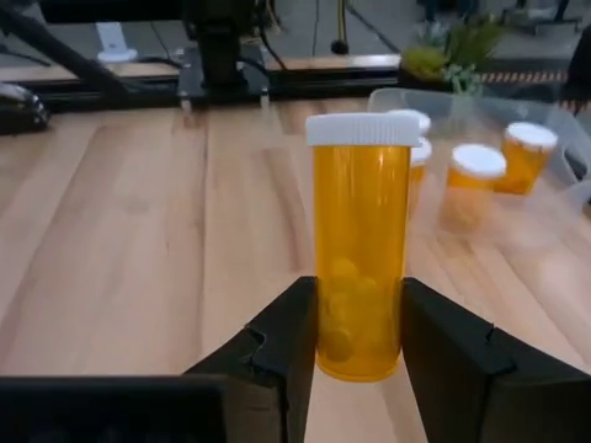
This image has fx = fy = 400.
How far does the camera sit from point 421,277?
Answer: 32.3 cm
closer one? point 576,75 / point 240,26
Answer: point 240,26
How far into the scene is point 330,273, counting from the camera?
Answer: 9.4 cm
